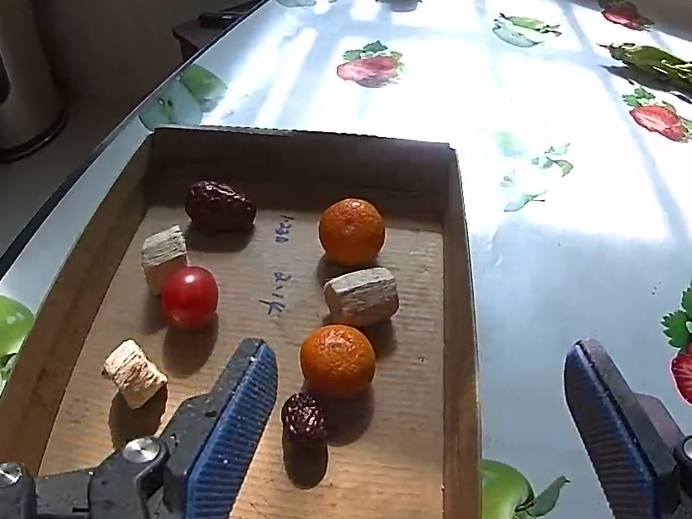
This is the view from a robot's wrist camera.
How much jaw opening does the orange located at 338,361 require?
3.2 cm
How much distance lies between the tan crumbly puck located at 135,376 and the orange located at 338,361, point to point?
9.3 cm
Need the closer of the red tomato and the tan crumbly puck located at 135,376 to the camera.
the tan crumbly puck
